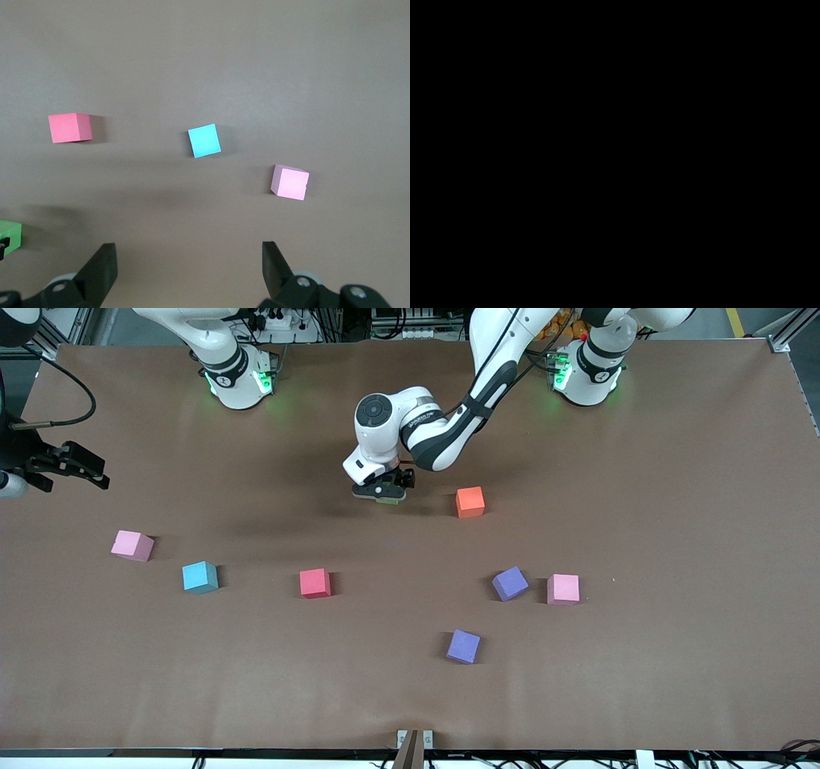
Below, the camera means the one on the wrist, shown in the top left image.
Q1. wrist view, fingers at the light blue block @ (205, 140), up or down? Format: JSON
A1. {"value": "up"}

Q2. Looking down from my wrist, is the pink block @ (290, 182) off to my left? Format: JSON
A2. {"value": false}

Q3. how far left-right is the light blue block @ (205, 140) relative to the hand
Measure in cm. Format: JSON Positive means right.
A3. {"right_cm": 1.2}

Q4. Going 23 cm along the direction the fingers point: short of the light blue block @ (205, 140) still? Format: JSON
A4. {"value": true}

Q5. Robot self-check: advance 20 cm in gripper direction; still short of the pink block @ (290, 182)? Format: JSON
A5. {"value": true}

